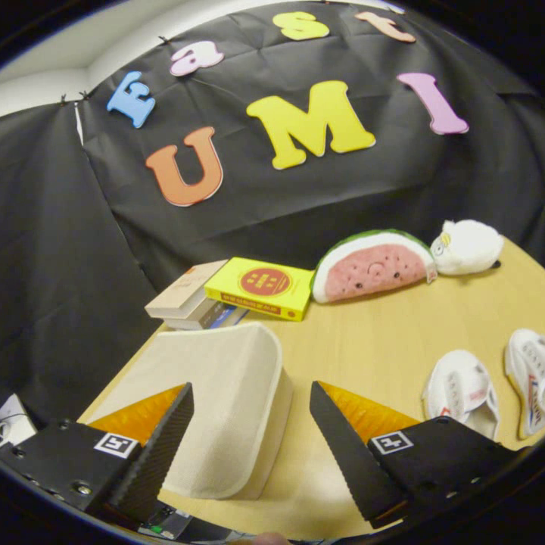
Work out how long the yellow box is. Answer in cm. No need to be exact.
About 27 cm.

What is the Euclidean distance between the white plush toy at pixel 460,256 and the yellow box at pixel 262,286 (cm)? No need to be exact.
About 50 cm.

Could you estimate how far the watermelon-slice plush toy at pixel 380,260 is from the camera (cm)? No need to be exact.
About 49 cm.

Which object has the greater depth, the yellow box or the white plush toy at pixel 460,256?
The yellow box.

